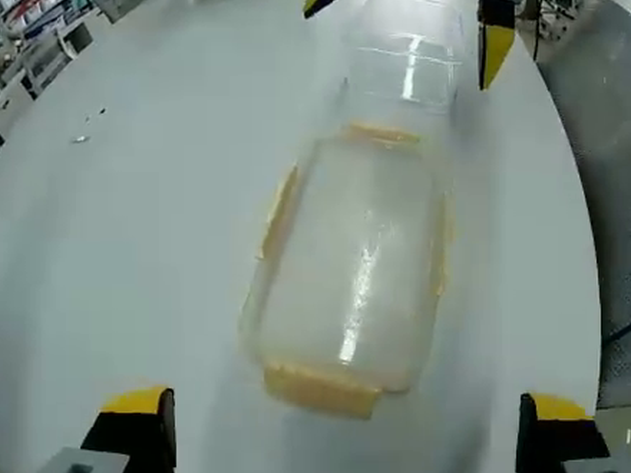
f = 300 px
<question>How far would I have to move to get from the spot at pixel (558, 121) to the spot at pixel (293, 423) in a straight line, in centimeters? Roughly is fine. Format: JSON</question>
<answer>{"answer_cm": 38}</answer>
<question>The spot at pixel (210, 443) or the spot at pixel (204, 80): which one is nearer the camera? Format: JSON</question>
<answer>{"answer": "spot at pixel (210, 443)"}</answer>
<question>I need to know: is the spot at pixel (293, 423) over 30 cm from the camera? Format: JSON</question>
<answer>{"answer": false}</answer>
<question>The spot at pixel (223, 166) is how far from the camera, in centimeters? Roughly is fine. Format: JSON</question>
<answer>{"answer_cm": 24}</answer>
